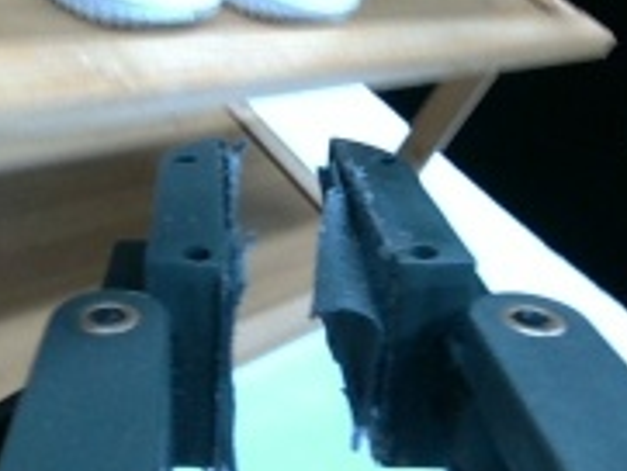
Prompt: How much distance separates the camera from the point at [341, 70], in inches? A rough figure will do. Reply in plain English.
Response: 9 inches or so.

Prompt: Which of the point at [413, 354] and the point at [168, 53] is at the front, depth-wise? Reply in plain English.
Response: Looks like the point at [413, 354].

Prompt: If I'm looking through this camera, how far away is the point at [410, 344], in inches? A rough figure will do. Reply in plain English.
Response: Approximately 3 inches.

